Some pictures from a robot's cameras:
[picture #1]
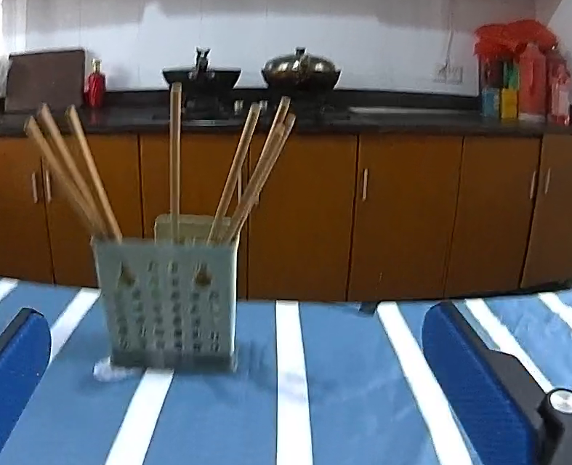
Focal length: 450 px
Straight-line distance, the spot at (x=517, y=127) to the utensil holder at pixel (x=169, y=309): 5.2 feet.
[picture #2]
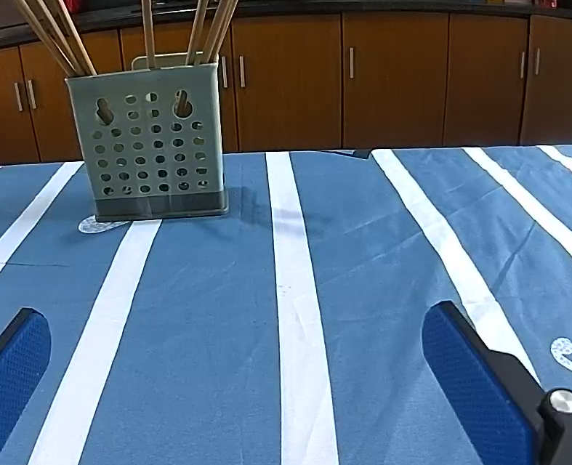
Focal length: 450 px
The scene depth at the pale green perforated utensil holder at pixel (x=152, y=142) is 1.2 feet.
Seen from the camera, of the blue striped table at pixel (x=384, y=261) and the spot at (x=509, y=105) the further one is the spot at (x=509, y=105).
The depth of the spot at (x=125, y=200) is 1.3 feet.
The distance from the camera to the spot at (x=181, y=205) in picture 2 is 1.3 feet.
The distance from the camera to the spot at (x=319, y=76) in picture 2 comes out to 4.7 feet.
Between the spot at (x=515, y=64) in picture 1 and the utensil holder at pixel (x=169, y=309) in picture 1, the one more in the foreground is the utensil holder at pixel (x=169, y=309) in picture 1.
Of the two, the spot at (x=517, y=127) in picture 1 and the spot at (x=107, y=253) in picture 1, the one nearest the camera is the spot at (x=107, y=253) in picture 1.
